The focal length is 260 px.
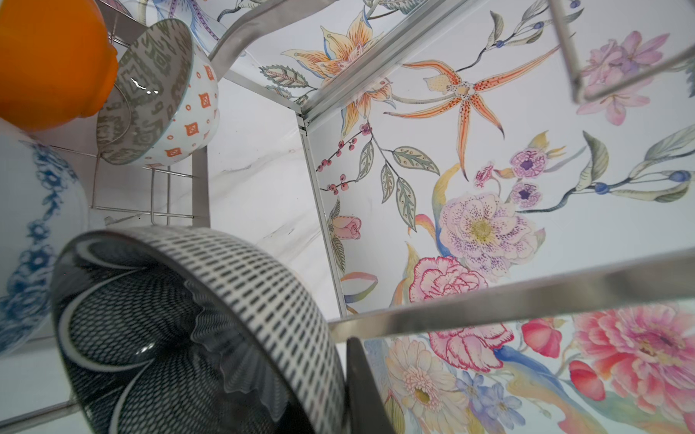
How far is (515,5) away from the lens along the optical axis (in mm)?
370

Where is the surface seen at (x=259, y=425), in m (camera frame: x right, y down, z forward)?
(-0.038, 0.084, 0.113)

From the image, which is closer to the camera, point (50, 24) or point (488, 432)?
point (50, 24)

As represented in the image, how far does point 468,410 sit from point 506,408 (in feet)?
0.164

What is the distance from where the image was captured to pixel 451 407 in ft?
1.324

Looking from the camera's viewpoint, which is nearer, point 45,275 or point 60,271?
point 60,271

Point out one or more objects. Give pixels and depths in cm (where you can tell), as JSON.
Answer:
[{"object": "black-and-white netted bowl", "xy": [195, 337], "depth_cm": 12.0}, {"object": "blue-and-white bowl", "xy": [20, 233]}]

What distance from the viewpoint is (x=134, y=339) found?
0.345 ft

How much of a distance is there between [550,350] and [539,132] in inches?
10.26

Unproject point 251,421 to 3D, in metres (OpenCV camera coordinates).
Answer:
(-0.043, 0.084, 0.115)

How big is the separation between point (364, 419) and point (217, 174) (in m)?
0.320

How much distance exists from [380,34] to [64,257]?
0.506 m

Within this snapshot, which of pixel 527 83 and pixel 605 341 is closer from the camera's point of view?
pixel 605 341

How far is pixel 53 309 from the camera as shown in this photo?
0.277 ft

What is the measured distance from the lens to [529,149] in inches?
14.11

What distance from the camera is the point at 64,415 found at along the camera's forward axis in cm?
16.9

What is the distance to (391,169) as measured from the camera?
0.472m

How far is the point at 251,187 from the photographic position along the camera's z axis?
357mm
